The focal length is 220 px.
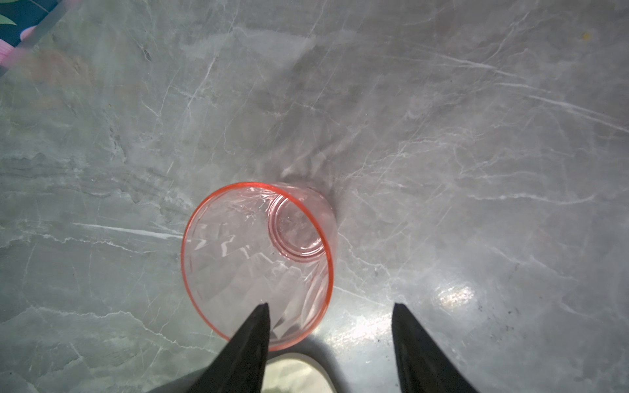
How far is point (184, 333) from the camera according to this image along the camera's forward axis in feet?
0.770

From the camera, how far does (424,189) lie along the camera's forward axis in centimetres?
18.1

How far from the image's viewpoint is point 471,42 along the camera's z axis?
0.167m

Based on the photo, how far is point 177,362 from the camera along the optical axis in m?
0.240

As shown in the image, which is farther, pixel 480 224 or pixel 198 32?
pixel 198 32

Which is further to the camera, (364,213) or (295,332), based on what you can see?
(364,213)

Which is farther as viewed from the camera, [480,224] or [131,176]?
[131,176]

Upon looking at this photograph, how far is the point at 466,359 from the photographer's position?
0.187m

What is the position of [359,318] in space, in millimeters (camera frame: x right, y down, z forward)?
(28, 110, 200)

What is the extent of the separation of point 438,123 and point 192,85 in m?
0.222

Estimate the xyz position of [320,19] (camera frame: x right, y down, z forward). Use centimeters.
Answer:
(-0.7, -13.3, 18.4)

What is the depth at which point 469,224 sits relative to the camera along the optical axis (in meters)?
0.178

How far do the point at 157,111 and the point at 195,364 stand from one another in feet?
0.819

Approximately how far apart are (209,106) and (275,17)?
0.094 meters

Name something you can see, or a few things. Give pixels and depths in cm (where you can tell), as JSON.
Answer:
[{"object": "table", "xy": [477, 136], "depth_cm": 17.2}, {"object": "pink glass", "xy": [259, 259]}]

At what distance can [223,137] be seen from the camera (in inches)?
8.17

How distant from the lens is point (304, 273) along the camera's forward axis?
20.5 centimetres

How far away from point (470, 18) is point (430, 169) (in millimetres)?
109
